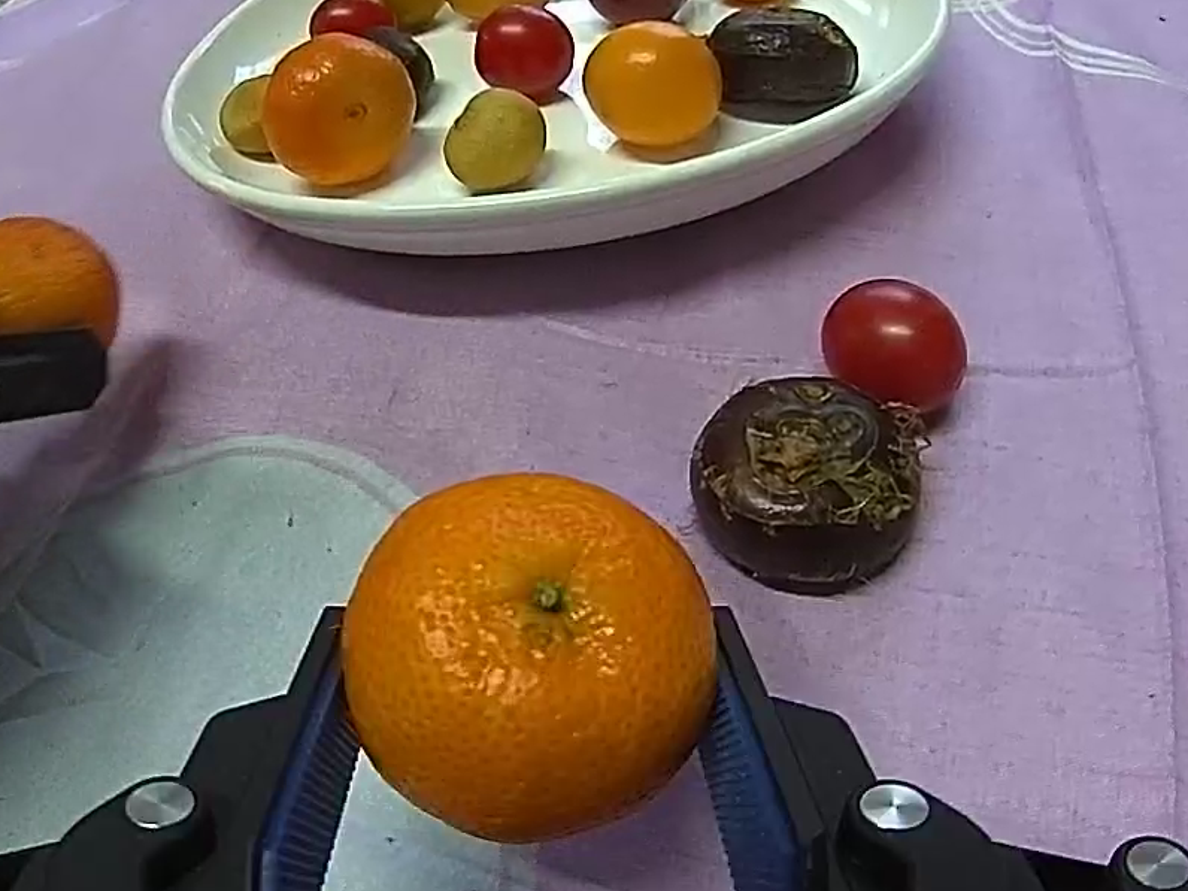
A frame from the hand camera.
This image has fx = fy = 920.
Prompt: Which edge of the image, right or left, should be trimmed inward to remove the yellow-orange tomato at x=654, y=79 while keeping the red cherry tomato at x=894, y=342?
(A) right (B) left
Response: (B) left

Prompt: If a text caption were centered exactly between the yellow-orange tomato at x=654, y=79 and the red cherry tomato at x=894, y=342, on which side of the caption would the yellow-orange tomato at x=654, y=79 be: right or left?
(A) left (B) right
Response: (A) left

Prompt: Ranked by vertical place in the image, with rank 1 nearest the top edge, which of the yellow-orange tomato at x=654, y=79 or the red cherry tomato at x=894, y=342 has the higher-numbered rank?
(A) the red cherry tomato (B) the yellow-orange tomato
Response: (A) the red cherry tomato

